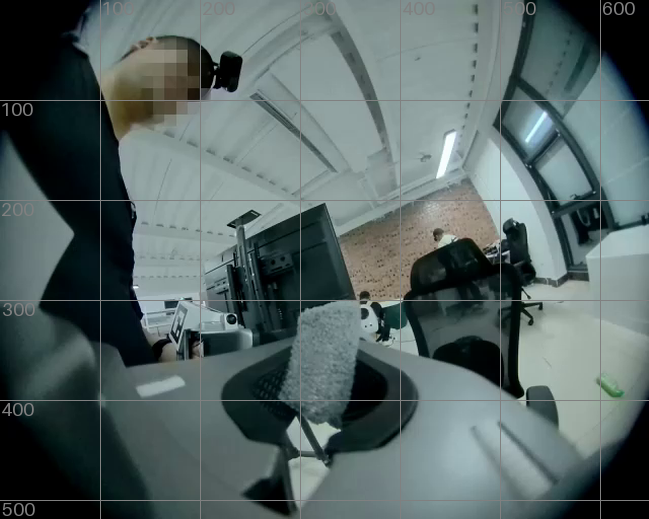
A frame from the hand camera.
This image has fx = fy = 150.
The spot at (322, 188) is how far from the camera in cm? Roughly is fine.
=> 259
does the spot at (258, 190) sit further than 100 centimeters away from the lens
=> Yes.
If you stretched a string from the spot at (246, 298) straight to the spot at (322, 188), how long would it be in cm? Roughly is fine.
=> 234
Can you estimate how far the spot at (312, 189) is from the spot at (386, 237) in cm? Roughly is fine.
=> 201
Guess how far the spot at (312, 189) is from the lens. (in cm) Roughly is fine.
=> 244
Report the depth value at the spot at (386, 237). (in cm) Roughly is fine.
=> 341
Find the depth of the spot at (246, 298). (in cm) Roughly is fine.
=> 87
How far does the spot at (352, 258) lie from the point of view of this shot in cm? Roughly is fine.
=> 374
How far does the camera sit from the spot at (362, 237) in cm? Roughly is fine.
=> 366
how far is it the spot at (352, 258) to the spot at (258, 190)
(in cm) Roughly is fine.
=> 260
